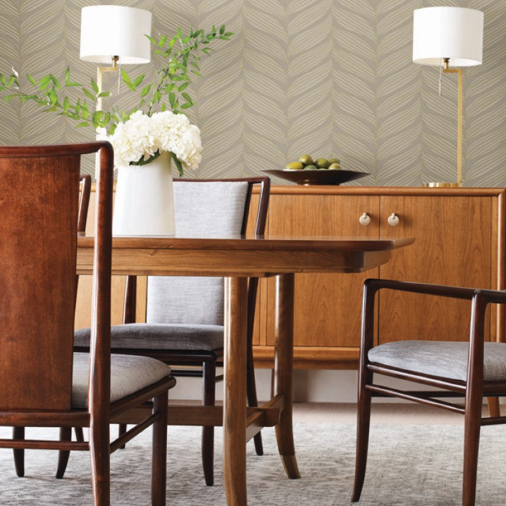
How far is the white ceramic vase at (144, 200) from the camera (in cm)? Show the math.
Edge pixels: (162, 152), (162, 236)
True size ≈ 22.1 cm
Apparent size = 236 - 152 = 84 px
Focal length ≈ 800 px
Depth = focal length * true size / apparent size = 800 * 22.1 / 84 = 210.5 cm
